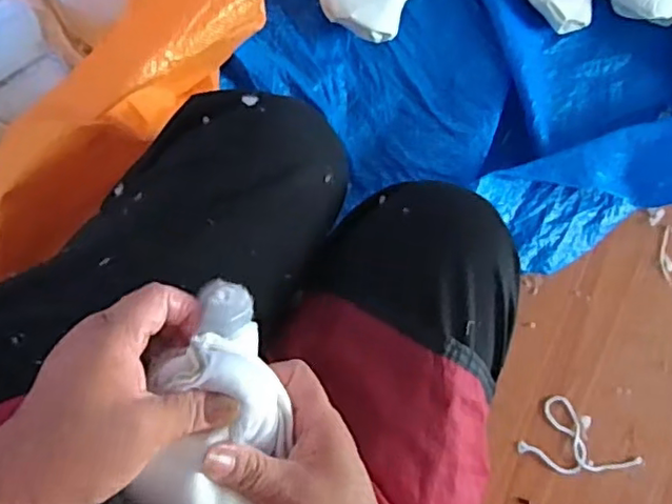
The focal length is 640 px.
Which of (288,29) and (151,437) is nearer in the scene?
(151,437)

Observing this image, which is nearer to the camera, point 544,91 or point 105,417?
point 105,417

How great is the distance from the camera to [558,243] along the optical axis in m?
0.798

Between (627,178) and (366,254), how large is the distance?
47.4 cm

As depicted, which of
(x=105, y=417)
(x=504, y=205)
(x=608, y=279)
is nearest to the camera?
(x=105, y=417)

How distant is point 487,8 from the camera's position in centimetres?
82.3

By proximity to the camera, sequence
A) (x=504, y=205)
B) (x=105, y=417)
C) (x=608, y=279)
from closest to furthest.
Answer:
(x=105, y=417)
(x=504, y=205)
(x=608, y=279)

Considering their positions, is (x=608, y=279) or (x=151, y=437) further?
(x=608, y=279)

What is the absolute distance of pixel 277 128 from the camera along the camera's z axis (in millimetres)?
432

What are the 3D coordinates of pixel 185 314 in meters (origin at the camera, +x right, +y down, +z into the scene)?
(-0.082, 0.033, 0.353)

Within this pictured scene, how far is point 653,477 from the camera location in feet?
2.819

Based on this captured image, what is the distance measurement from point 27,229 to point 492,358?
1.176 feet

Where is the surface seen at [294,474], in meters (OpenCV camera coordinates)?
(-0.022, 0.117, 0.351)

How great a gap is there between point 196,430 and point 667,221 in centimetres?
75.6

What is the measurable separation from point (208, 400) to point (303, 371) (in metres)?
0.067

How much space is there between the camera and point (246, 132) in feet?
1.409

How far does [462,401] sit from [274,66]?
20.43 inches

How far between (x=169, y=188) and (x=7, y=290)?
0.392 ft

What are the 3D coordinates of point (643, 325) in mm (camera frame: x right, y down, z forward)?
(407, 95, 871)

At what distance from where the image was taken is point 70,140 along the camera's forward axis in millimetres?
492

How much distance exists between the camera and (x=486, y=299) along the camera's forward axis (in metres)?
0.440

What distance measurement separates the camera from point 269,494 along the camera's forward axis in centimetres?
34.4

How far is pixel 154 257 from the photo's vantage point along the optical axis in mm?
398
